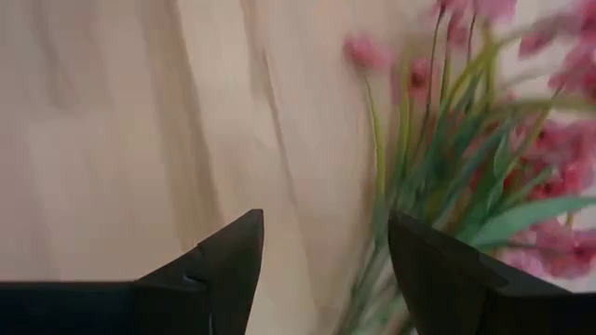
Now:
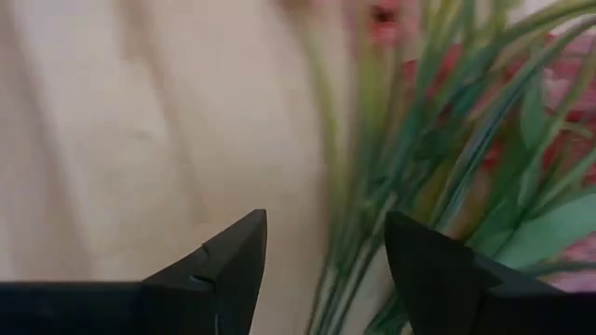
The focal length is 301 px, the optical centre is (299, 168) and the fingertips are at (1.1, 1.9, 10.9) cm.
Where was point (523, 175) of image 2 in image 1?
[491, 191]
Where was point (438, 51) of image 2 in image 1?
[449, 114]
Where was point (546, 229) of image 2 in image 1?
[503, 223]
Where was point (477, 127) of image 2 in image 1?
[468, 161]
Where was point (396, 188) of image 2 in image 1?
[415, 193]
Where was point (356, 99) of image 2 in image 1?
[396, 135]
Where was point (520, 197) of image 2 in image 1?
[488, 204]
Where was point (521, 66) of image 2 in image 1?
[497, 127]
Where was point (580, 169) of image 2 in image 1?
[526, 190]
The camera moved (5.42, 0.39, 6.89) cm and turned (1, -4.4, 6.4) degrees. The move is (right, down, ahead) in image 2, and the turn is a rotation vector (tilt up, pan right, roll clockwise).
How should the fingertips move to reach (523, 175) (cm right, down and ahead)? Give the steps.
Same point in image 1: (491, 191)
Lens distortion: small
Without the rotation = (491, 191) rotated by (-1, 4.4, -6.4) degrees = (527, 174)
Parallax in x = 527 − 523 = 4 px, too small to triangulate
Depth by eye ≈ 11.3 cm
Right of the camera = (x − centre x) × depth / focal length = (523 − 299) × 11.3 / 301 = 8.4 cm
Down from the camera = (y − centre y) × depth / focal length = (175 − 168) × 11.3 / 301 = 0.3 cm
Offset = (right, down, depth) − fingertips = (8.4, 0.3, 11.3) − (1.1, 1.9, 10.9) = (7.3, -1.6, 0.4) cm
Would closing now pinch that exact spot? no
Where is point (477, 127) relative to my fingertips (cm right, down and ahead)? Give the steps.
Same point in image 1: (468, 161)
Lens distortion: small
Without the rotation = (468, 161) rotated by (-1, 4.4, -6.4) degrees = (498, 145)
Parallax in x = 498 − 477 = 21 px
Pixels from centre = 498 − 299 = 199 px
Depth = (focal length × move right − pixels from centre × move ahead) / parallax = (301 × 5.42 − 199 × 6.89) / 21 = (1631.42 − 1371.11) / 21 = 260.31 / 21 = 12.4 cm
Right of the camera = (x − centre x) × depth / focal length = (477 − 299) × 12.4 / 301 = 7.3 cm
Down from the camera = (y − centre y) × depth / focal length = (127 − 168) × 12.4 / 301 = -1.7 cm
Offset = (right, down, depth) − fingertips = (7.3, -1.7, 12.4) − (1.1, 1.9, 10.9) = (6.2, -3.6, 1.5) cm
Would closing now pinch that exact spot? no
